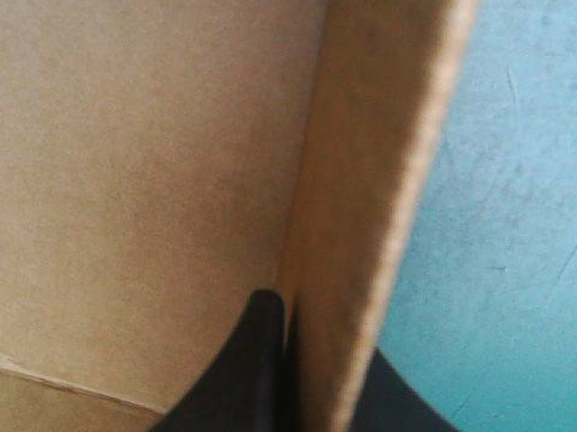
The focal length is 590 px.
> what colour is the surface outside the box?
it's a blue-teal colour.
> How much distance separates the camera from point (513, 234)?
8.4 in
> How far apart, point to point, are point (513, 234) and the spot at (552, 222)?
0.6 in
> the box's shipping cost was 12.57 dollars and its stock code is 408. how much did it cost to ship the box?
it cost 12.57 dollars to ship.
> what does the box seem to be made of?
it looks like it's made of cardboard.
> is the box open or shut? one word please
open
